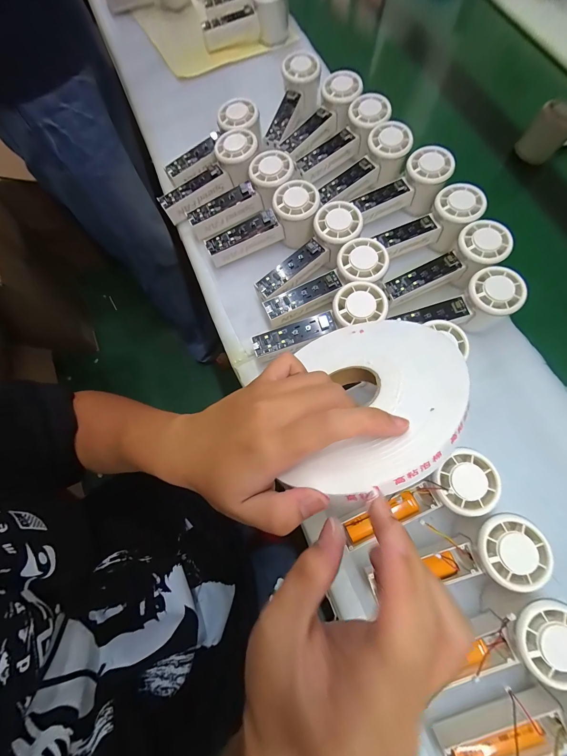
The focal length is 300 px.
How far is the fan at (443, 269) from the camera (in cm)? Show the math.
Opposite edges: (390, 304), (507, 228)
Actual span ≈ 16.8 cm
Apparent span = √((507 − 390)² + (304 − 228)²) = 140 px
Distance from the camera = focal length × actual span ÷ apparent span = 300 × 16.8 ÷ 140 = 36.0 cm
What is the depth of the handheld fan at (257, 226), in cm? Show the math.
Opposite edges: (216, 267), (317, 191)
Actual span ≈ 16.4 cm
Apparent span = √((317 − 216)² + (267 − 191)²) = 126 px
Distance from the camera = focal length × actual span ÷ apparent span = 300 × 16.4 ÷ 126 = 39.0 cm
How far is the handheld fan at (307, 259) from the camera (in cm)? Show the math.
Opposite edges: (259, 294), (357, 208)
Actual span ≈ 16.4 cm
Apparent span = √((357 − 259)² + (294 − 208)²) = 130 px
Distance from the camera = focal length × actual span ÷ apparent span = 300 × 16.4 ÷ 130 = 37.8 cm
